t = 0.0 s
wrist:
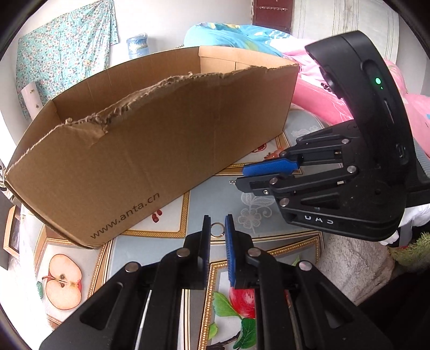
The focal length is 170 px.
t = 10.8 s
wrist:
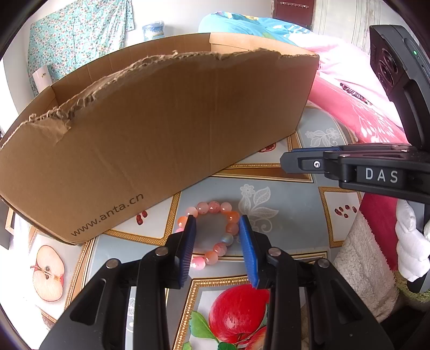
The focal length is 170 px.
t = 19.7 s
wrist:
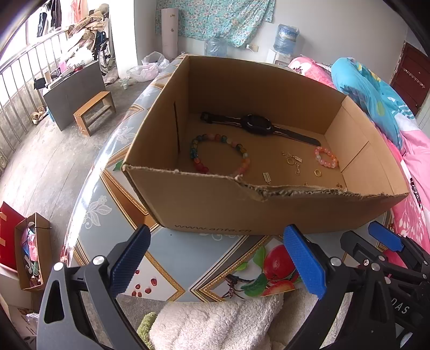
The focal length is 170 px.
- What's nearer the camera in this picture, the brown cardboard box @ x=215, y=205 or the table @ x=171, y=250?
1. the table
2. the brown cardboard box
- 2
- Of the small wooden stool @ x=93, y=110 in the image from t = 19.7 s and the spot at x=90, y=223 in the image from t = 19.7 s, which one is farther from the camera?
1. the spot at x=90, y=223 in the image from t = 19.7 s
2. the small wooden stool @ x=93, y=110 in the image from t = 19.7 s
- 2
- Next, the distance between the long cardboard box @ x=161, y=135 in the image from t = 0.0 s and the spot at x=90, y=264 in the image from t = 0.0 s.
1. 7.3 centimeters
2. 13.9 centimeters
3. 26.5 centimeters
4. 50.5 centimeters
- 2
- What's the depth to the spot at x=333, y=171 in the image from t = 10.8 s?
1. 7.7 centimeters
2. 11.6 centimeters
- 1
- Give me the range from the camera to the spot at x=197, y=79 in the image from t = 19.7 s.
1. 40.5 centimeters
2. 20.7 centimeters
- 2
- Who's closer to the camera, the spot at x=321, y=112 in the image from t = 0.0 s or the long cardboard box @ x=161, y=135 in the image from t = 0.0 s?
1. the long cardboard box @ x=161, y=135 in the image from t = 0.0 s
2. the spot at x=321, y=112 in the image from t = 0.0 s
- 1
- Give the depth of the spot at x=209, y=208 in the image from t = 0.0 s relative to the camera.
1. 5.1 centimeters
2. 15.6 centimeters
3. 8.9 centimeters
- 2
